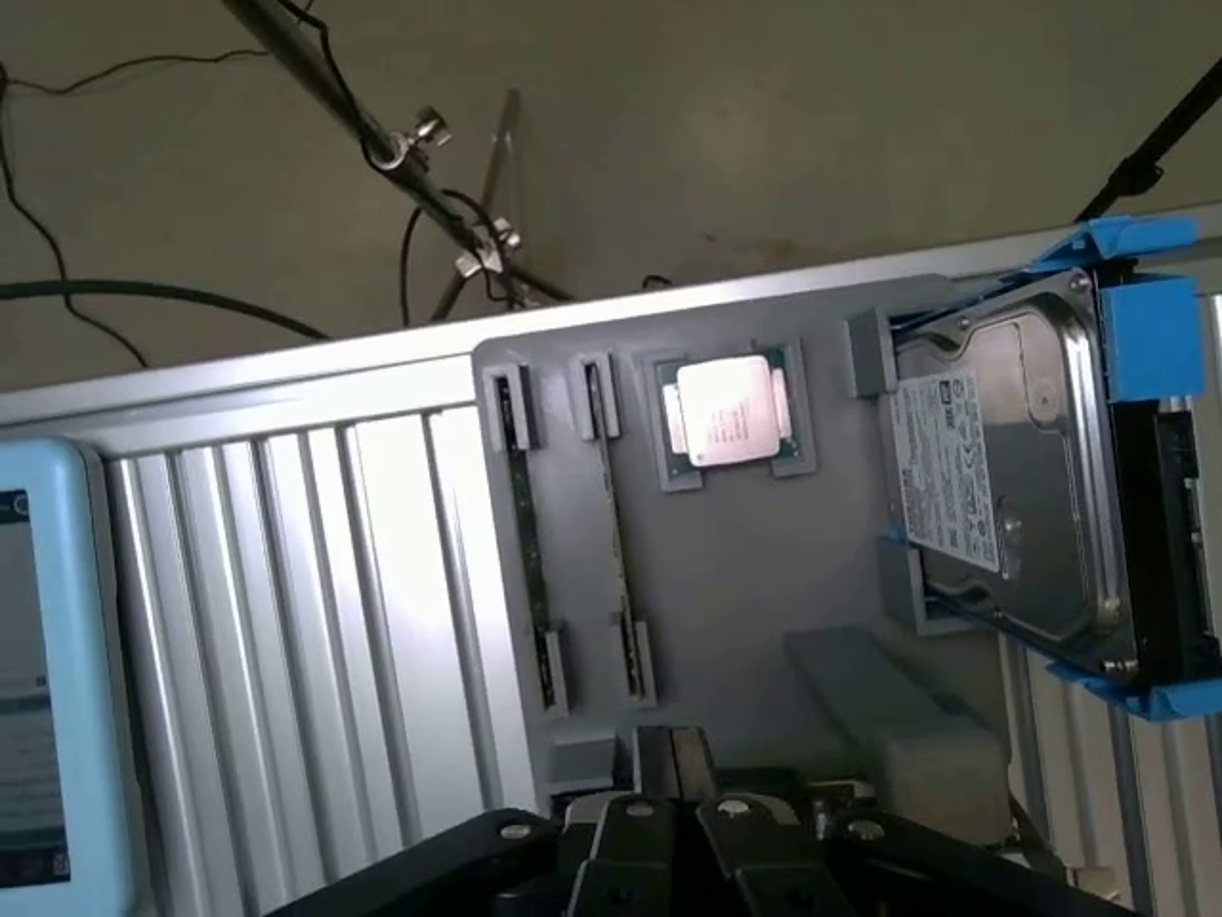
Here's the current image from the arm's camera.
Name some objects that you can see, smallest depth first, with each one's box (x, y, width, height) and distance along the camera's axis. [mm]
1. blue plastic bracket: [1048, 661, 174, 61]; 161 mm
2. blue plastic bracket: [1100, 275, 107, 126]; 164 mm
3. blue plastic bracket: [1018, 216, 179, 61]; 165 mm
4. gray plastic block: [785, 627, 225, 217]; 185 mm
5. silver hard drive: [882, 271, 250, 396]; 210 mm
6. gray plastic block: [844, 308, 53, 89]; 292 mm
7. gray plastic block: [876, 537, 98, 99]; 293 mm
8. light blue tablet device: [0, 439, 145, 478]; 305 mm
9. gray plastic block: [548, 734, 69, 61]; 305 mm
10. gray plastic tray: [474, 277, 532, 514]; 321 mm

